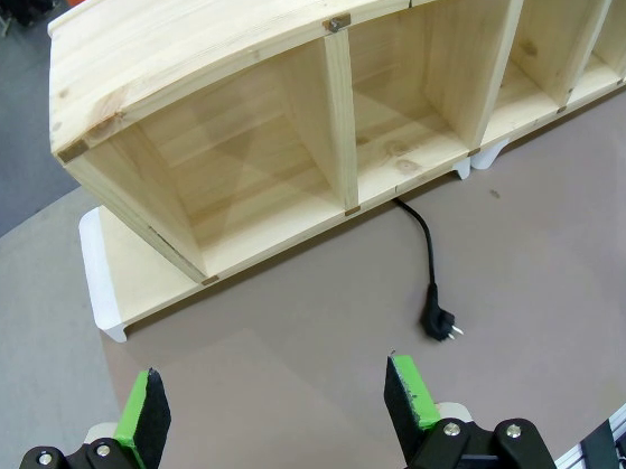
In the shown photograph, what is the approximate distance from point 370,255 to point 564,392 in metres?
0.319

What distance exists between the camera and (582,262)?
19.10 inches

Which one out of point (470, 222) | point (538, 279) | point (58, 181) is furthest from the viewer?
point (58, 181)

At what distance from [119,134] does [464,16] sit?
1.219ft

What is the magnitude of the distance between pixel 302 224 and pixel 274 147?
12.5 cm

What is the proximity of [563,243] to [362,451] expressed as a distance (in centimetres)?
39.1

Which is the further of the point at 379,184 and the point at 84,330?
the point at 84,330

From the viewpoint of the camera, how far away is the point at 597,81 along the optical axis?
53.5 cm

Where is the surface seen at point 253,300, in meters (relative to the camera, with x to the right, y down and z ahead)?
(-0.078, 0.086, 0.524)

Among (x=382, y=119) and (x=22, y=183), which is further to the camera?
(x=22, y=183)

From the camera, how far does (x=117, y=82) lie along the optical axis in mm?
243

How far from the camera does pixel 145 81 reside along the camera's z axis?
0.238 meters

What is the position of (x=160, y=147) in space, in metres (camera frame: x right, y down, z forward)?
(-0.201, -0.118, 0.505)

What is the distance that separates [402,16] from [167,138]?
347 millimetres

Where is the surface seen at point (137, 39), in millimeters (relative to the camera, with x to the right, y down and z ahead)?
(-130, -148, 261)

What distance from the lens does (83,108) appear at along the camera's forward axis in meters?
0.238

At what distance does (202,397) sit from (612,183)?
694 millimetres

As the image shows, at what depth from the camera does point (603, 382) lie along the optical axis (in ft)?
1.358

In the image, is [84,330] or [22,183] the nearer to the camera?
[84,330]

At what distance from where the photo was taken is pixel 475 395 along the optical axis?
1.438ft

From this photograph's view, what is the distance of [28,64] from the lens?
1.734 m

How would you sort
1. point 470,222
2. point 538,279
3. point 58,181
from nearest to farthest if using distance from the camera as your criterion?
point 538,279
point 470,222
point 58,181

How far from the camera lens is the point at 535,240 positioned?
1.667 ft
